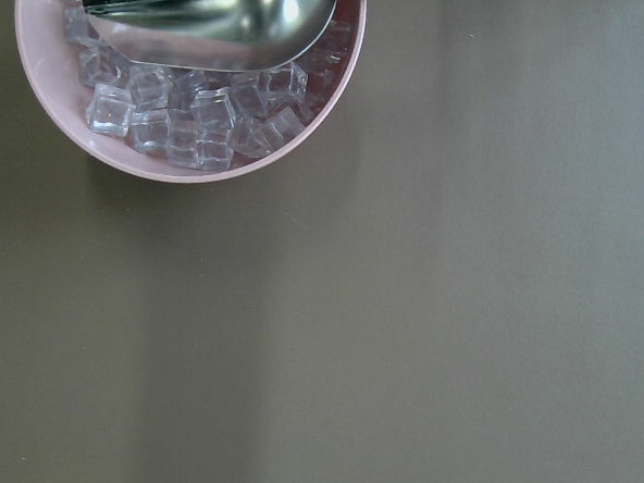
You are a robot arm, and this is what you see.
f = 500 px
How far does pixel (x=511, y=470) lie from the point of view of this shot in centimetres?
about 36.4cm

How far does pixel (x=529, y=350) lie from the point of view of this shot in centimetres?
about 36.6cm

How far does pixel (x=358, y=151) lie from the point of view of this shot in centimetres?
about 37.4cm

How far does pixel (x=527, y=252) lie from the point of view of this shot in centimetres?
about 36.8cm

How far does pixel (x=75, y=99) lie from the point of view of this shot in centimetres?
about 31.4cm

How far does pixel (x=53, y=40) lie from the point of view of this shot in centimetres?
about 30.9cm

